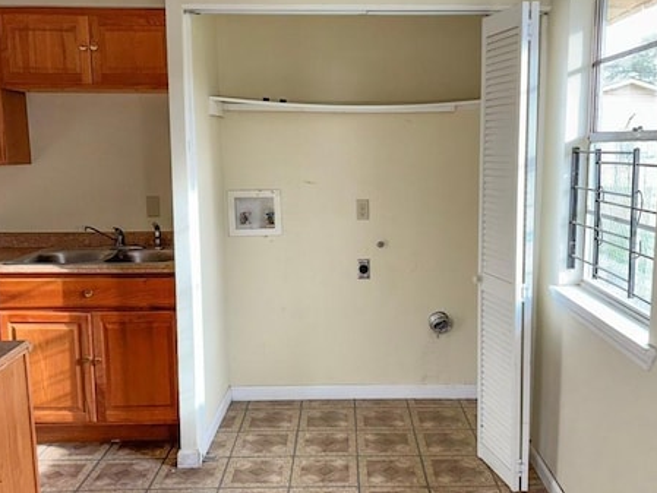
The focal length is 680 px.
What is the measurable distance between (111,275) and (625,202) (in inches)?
86.0

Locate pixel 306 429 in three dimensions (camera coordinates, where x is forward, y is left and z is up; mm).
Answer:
(3450, 111, -931)

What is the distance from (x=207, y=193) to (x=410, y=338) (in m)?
1.40

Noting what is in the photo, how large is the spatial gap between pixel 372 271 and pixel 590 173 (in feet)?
4.99

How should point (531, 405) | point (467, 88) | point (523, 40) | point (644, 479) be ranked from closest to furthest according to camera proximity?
point (644, 479), point (523, 40), point (531, 405), point (467, 88)

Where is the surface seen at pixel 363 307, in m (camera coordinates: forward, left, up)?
(3.79, -0.20, -0.34)

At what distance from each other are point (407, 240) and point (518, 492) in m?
1.47

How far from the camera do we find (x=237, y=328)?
150 inches

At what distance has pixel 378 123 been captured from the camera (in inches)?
143

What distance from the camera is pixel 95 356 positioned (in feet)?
10.5

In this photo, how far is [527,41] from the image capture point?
2.49m

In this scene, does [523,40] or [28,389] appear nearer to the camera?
[28,389]

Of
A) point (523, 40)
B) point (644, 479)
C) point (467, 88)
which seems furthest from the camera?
point (467, 88)

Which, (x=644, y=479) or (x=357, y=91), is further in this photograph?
(x=357, y=91)

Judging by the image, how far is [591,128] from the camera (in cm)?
248

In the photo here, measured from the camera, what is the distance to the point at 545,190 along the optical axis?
275 cm

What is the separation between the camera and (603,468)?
2.16m

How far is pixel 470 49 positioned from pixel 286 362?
1986 mm

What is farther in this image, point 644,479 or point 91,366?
point 91,366

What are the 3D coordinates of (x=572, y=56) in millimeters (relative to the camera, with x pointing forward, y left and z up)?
(2510, -910, 708)

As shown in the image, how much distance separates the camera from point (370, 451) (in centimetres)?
318

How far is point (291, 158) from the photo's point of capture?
3.66 meters

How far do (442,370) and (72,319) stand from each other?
1970mm
